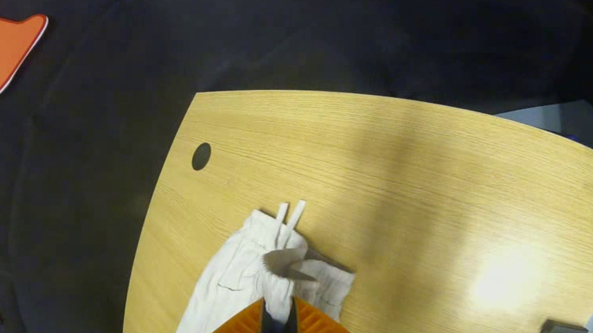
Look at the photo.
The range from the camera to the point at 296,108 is 33.9 centimetres.
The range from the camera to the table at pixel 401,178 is 23.0 centimetres.
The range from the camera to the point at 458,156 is 20.6 centimetres.
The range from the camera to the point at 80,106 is 30.5 centimetres.
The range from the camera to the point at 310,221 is 26.5 centimetres.
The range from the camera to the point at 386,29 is 49.8 centimetres.
